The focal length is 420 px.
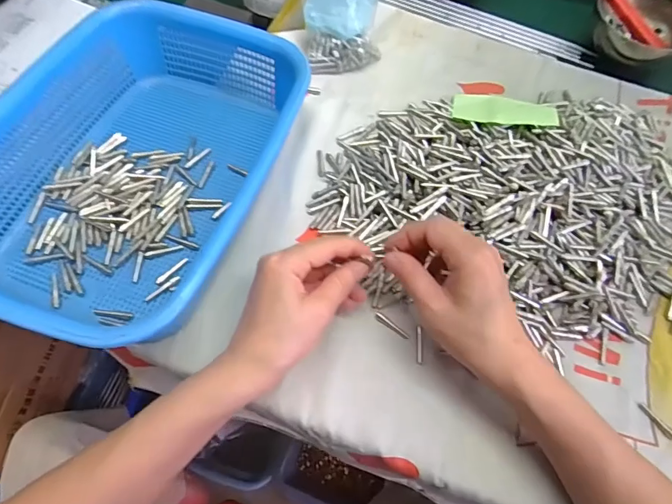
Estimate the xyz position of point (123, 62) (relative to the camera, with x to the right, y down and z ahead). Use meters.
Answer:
(-0.196, -0.175, 0.390)

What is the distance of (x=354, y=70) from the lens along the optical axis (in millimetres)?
448

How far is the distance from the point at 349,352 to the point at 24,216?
28.8cm

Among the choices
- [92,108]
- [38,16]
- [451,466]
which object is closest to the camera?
[451,466]

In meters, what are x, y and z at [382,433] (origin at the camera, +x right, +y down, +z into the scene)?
(0.032, 0.126, 0.291)

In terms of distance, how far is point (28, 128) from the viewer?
1.105ft

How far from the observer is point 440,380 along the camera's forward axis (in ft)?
1.008

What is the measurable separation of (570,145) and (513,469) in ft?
0.886

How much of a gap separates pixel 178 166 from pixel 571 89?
0.411m

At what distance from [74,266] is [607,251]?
1.407 feet

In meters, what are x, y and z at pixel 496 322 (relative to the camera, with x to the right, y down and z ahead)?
(0.096, 0.042, 0.252)

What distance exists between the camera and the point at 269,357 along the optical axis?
257mm

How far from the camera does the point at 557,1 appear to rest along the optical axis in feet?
1.815

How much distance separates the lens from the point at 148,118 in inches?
15.83

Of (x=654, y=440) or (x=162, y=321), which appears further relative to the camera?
(x=654, y=440)

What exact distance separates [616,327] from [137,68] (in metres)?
0.476

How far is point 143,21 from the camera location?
0.377m

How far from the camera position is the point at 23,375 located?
67.3cm

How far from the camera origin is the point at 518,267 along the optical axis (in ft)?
1.098

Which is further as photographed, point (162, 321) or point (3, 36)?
point (3, 36)

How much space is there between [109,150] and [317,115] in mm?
195

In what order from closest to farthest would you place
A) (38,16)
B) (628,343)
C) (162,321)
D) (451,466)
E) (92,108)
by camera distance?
1. (162,321)
2. (451,466)
3. (628,343)
4. (92,108)
5. (38,16)
